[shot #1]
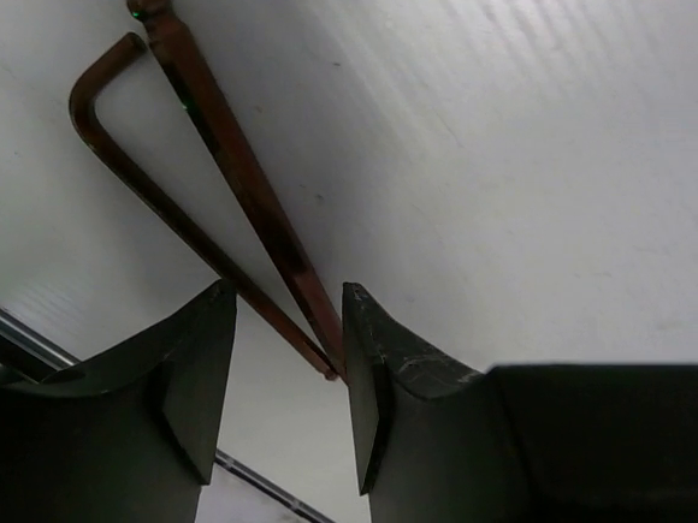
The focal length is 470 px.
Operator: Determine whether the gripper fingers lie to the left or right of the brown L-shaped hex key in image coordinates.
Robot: right
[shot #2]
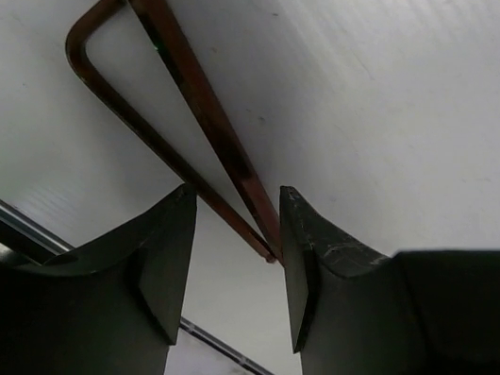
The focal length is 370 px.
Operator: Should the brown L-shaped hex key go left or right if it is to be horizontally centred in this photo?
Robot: right
